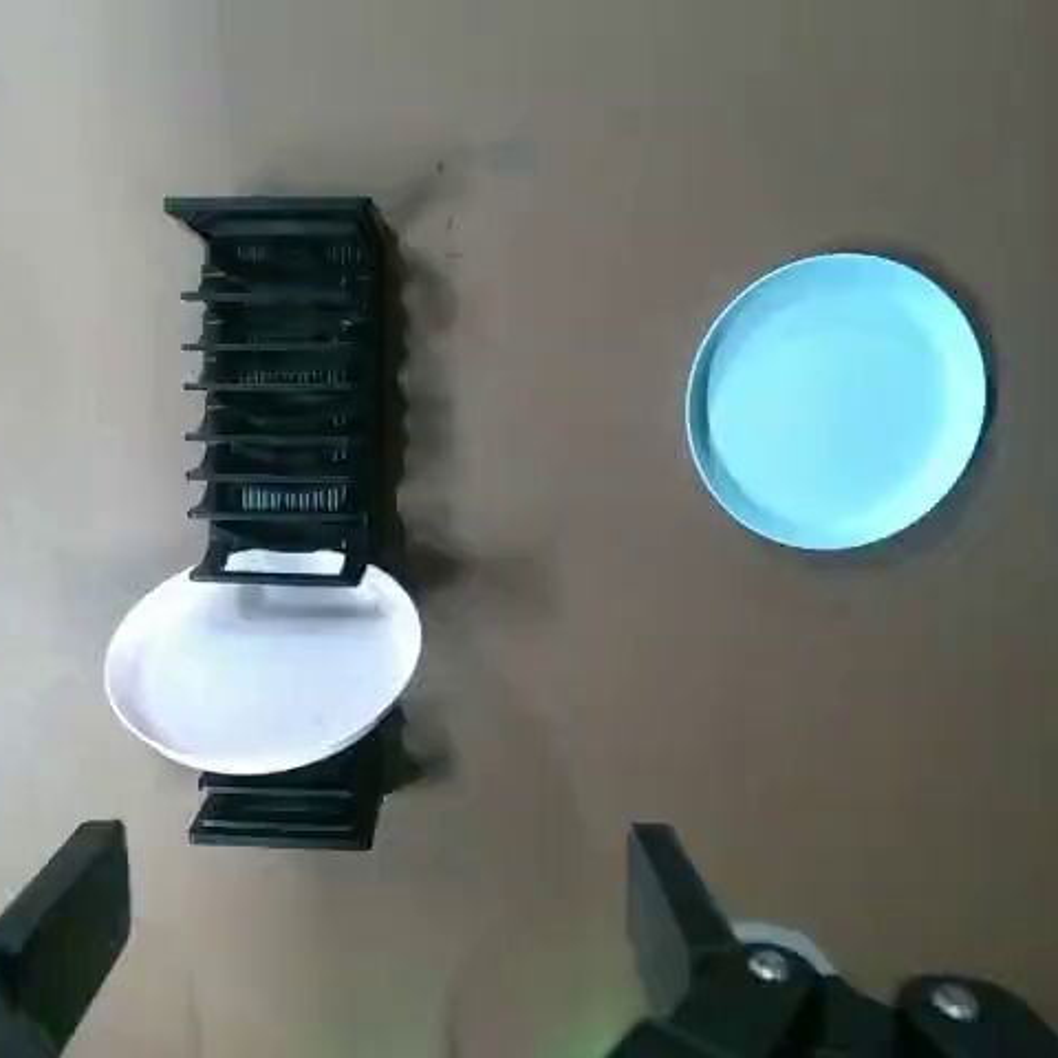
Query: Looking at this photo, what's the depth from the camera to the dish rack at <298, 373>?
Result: Approx. 0.536 m.
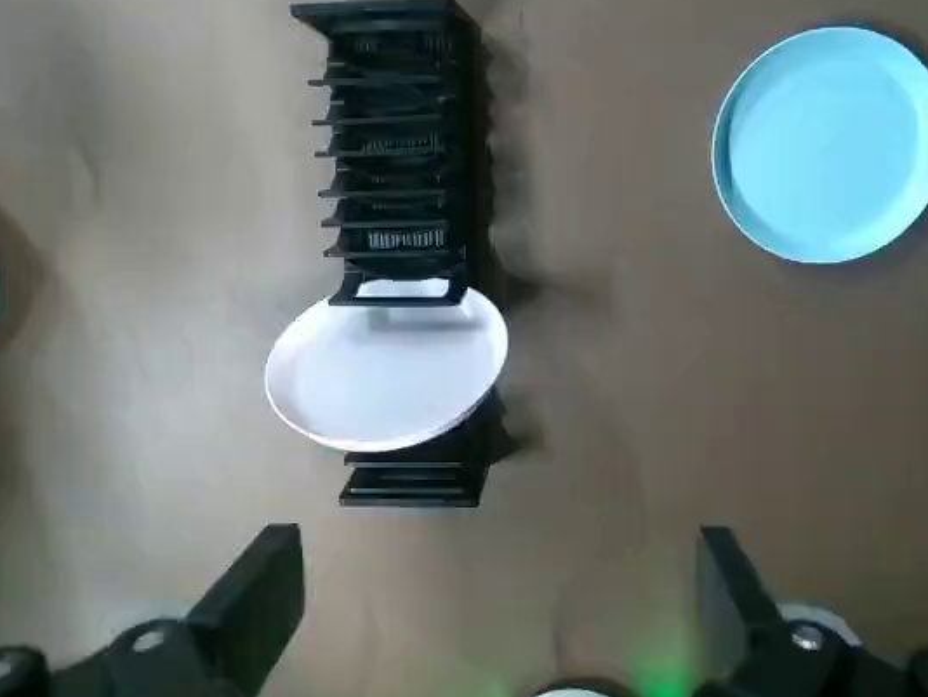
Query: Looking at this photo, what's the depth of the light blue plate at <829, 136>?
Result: Approx. 0.546 m.
